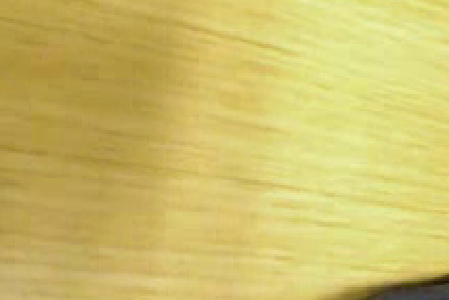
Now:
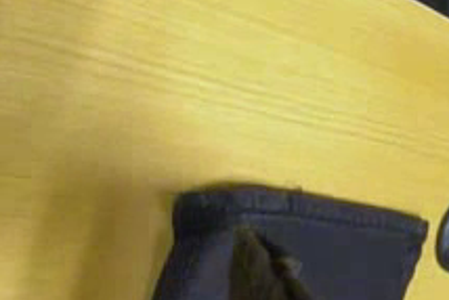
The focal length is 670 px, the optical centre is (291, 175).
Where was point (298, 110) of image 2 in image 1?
out of view
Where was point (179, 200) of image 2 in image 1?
out of view
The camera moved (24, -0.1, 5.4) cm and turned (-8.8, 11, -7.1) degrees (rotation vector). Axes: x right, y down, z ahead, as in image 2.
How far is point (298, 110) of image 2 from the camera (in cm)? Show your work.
Match in image 1: out of view, so can't triangulate
Estimated depth ≈ 35.1 cm
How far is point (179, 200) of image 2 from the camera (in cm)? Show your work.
Match in image 1: out of view, so can't triangulate
Estimated depth ≈ 30.9 cm
